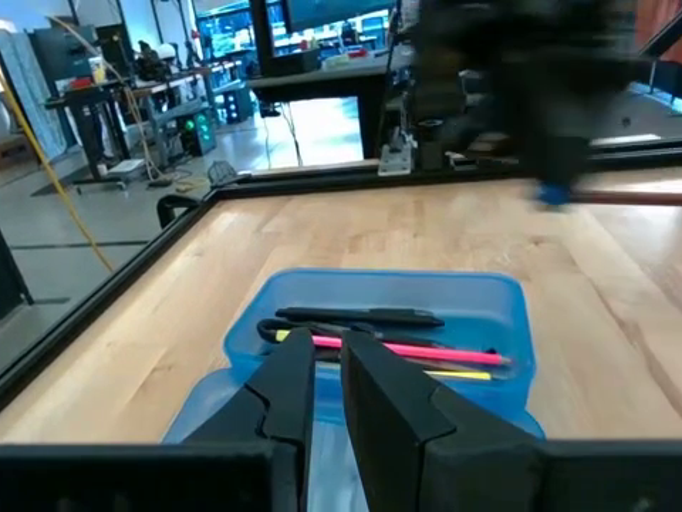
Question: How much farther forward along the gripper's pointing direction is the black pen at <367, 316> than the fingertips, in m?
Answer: 0.273 metres

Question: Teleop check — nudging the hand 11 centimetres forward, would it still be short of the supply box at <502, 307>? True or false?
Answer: true

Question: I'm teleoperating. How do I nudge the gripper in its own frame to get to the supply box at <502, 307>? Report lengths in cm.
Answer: 17.3 centimetres to the right / 11.0 centimetres down / 24.6 centimetres forward

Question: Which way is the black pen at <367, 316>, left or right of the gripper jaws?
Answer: right

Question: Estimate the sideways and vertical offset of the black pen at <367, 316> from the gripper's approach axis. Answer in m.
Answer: 0.068 metres to the right / 0.132 metres down

